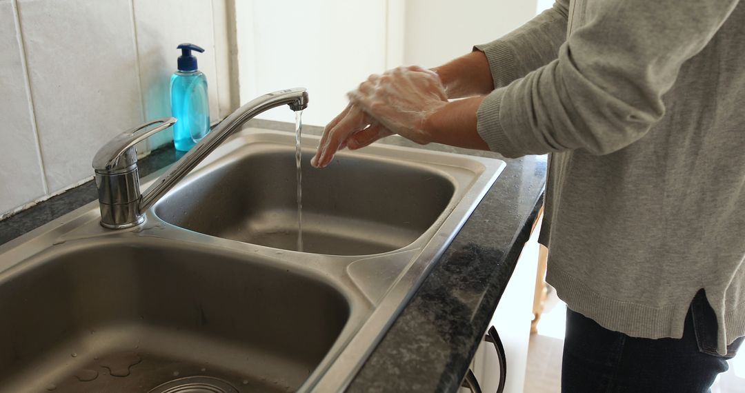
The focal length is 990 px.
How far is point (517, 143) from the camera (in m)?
1.166
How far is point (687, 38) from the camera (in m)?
1.043
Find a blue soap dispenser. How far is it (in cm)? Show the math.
Location: (189, 101)
Endpoints: (187, 43), (189, 148)
Size in the image = √((189 - 187)² + (148 - 43)²) = 105 px
True size ≈ 17.7 cm
Distance = focal length × true size / size in the image = 990 × 17.7 / 105 = 166.9 cm
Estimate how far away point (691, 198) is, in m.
1.220
